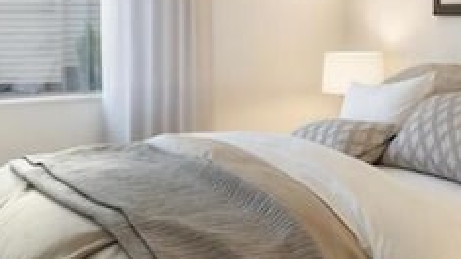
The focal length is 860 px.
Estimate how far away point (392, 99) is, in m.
3.451
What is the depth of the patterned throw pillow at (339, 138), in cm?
320.3
